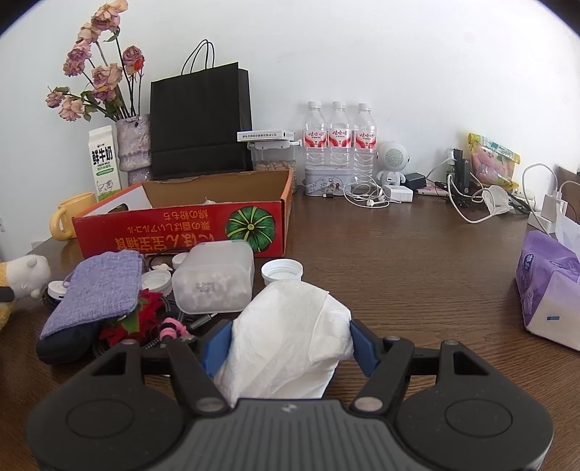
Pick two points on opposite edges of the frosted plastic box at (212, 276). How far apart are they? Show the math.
Real size ≈ 6.5 cm
Edge pixels: (172, 279), (253, 274)
Size in pixels = √((253 - 172)² + (279 - 274)²) = 81 px
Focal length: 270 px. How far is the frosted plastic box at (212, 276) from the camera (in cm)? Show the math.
Distance = focal length × real size / size in pixels = 270 × 6.5 / 81 = 21.7 cm
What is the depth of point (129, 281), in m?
0.199
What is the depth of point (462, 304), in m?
0.226
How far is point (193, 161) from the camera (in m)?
0.593
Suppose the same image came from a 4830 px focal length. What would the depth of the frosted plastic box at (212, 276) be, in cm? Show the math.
Distance = focal length × real size / size in pixels = 4830 × 6.5 / 81 = 387.6 cm
